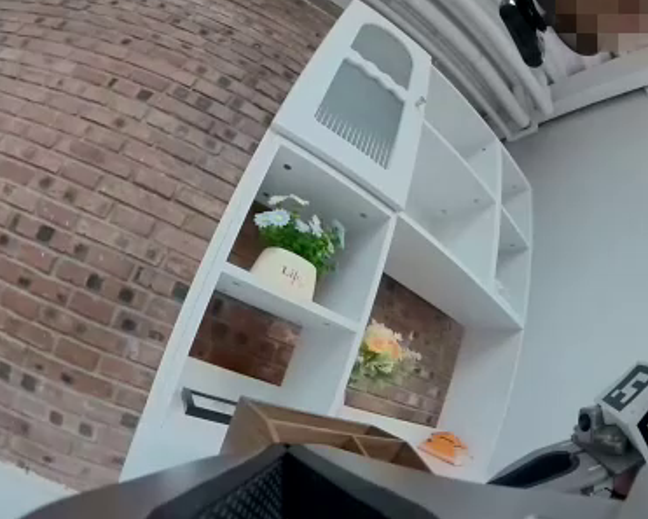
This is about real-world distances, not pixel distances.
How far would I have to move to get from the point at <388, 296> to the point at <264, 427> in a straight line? 82.9 centimeters
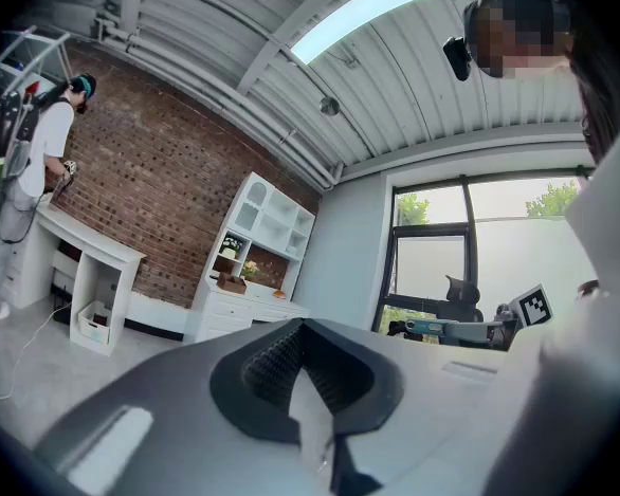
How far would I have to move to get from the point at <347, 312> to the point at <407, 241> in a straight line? 114.3 centimeters
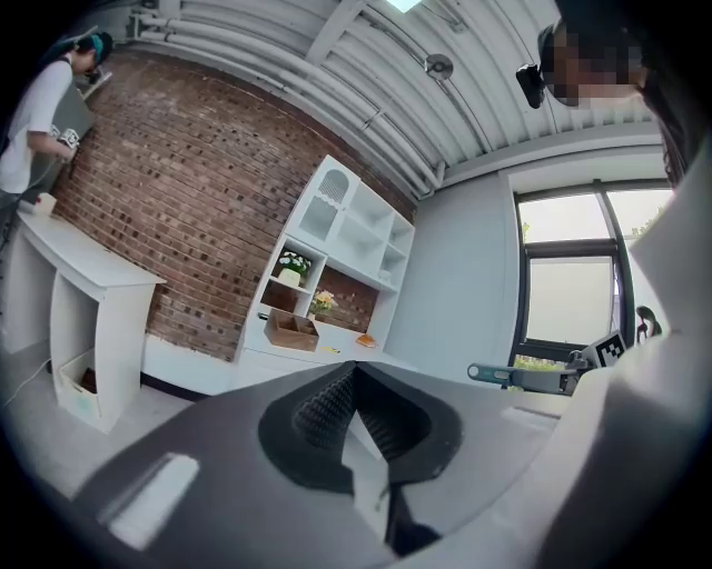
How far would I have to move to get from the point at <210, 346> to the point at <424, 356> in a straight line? 165.0 centimeters
